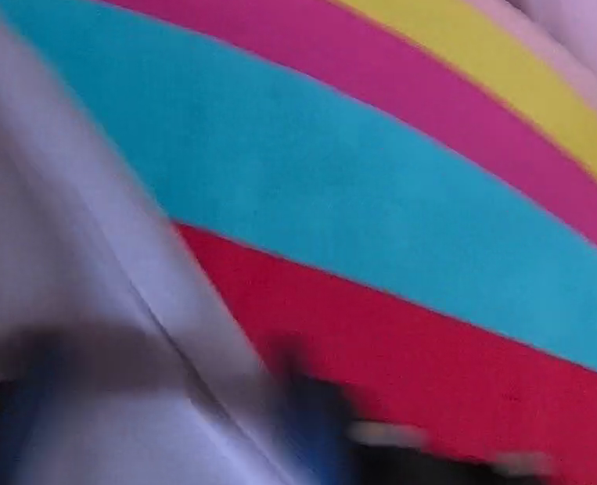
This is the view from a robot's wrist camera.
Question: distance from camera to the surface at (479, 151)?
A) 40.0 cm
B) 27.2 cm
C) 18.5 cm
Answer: C)

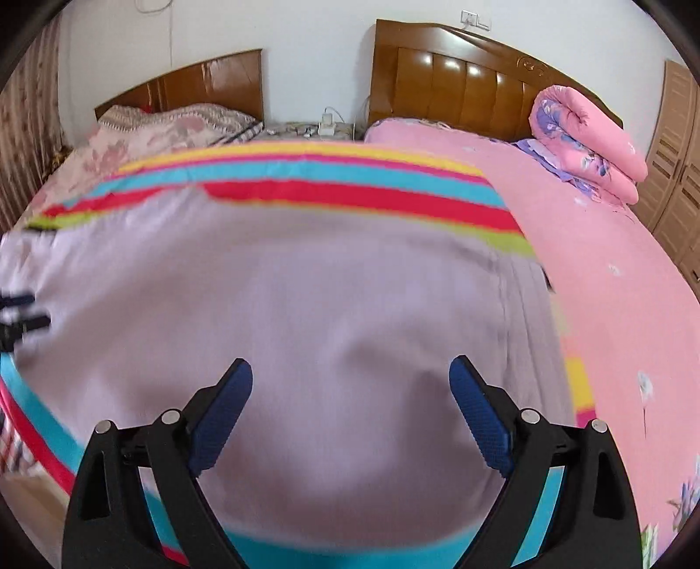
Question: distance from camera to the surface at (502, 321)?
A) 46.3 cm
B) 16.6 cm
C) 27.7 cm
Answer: B)

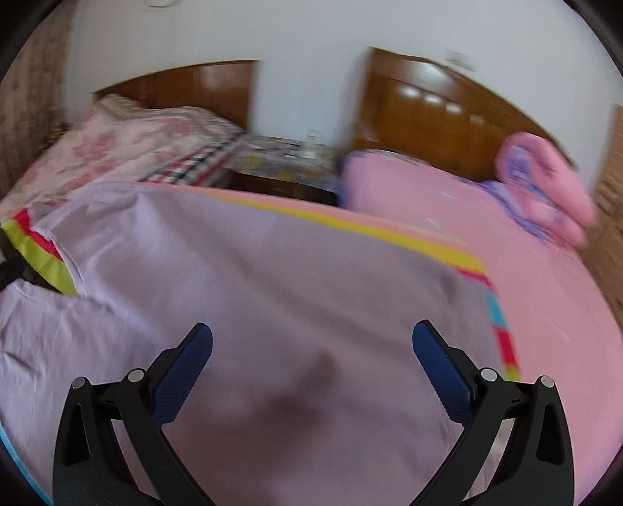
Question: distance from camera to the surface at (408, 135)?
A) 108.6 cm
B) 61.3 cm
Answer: A)

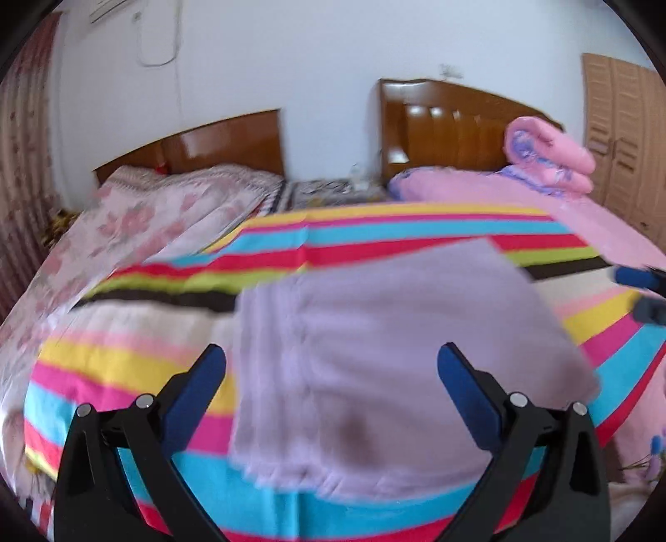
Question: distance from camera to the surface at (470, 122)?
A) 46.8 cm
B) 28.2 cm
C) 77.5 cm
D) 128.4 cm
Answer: D)

